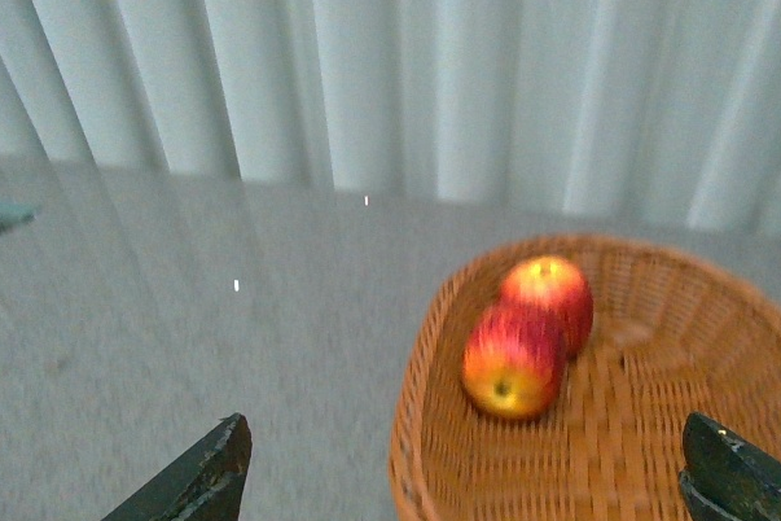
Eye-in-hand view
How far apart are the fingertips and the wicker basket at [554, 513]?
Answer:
21.0cm
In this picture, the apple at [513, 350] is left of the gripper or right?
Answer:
right
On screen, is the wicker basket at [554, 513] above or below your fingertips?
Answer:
below
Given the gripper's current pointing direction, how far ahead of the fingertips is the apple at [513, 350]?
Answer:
17.3cm
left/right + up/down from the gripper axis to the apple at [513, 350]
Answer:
right 5.1cm, down 10.0cm
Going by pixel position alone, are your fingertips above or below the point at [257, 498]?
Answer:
above
